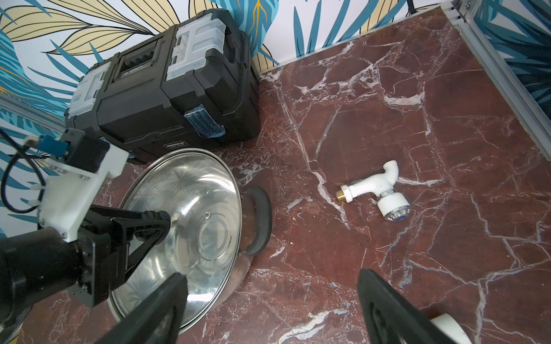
Question: Say whether I should move up or down, in my camera's view, to point at the black-and-grey toolbox located at x=166, y=89.
Answer: up

Question: distance from camera to the black-and-grey toolbox located at x=166, y=89, in meters?
Answer: 0.333

Question: What's the lateral misalignment of the black-and-grey toolbox located at x=166, y=89 relative to the jaws, in meters?
Answer: 0.182 left

